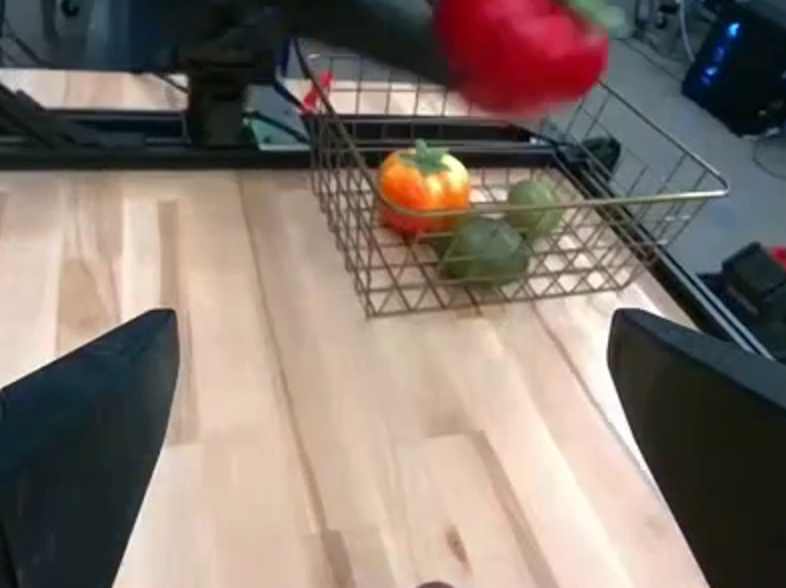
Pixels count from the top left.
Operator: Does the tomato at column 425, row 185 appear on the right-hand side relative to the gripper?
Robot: yes
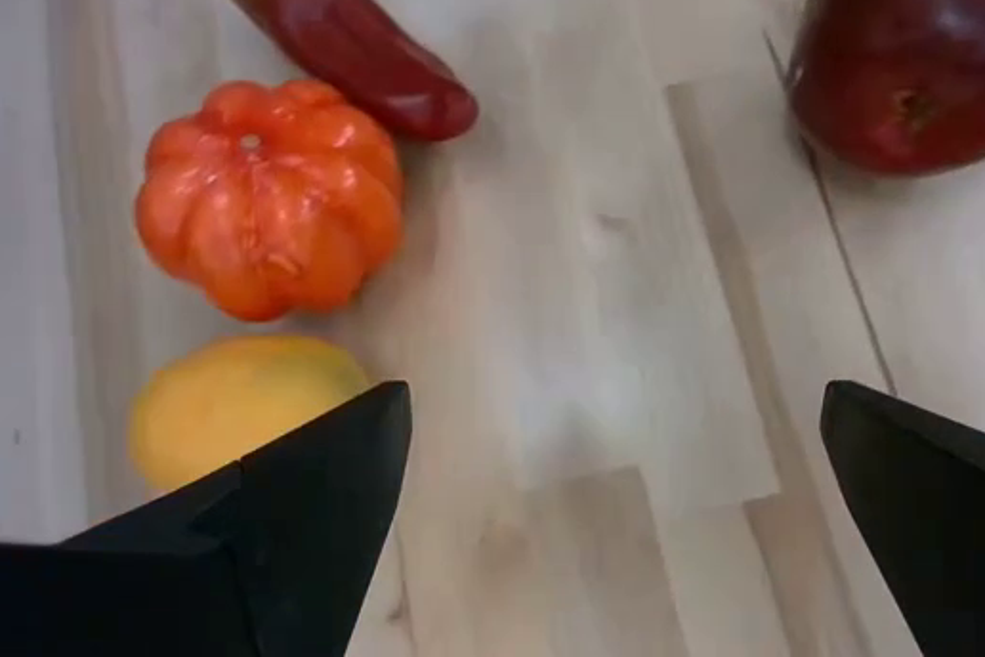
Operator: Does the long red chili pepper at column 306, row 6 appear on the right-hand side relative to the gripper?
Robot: no
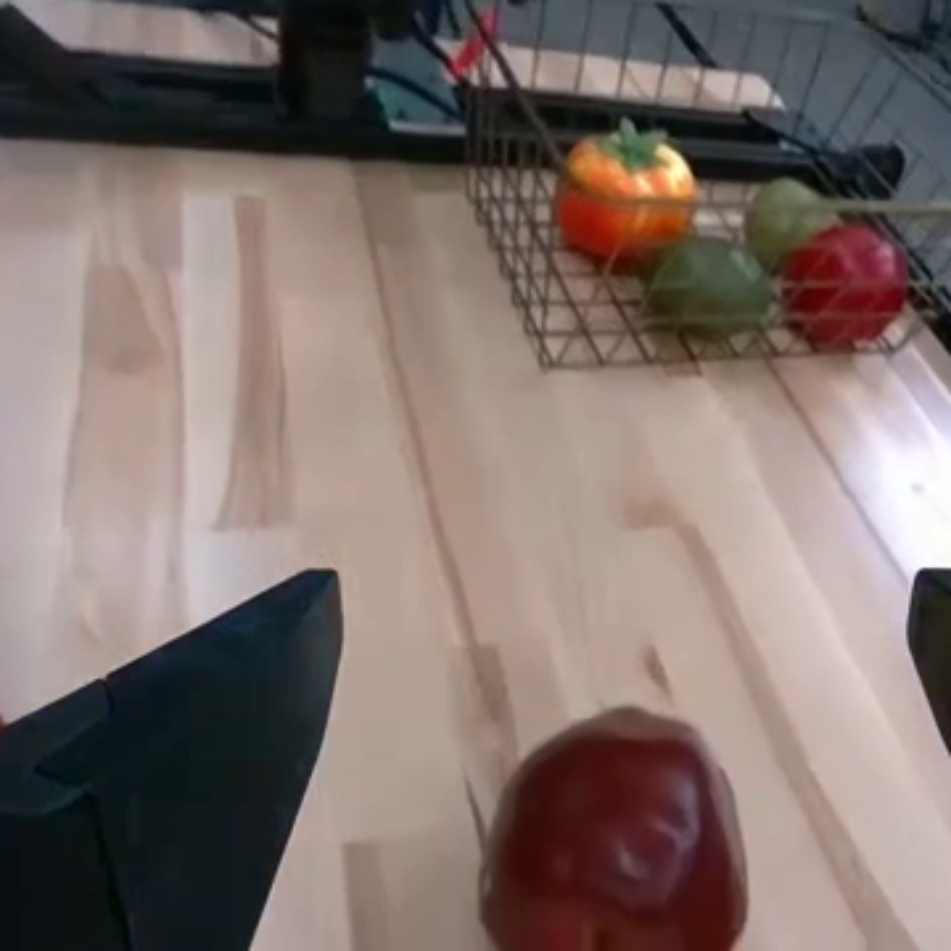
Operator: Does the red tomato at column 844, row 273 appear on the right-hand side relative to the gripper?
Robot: yes
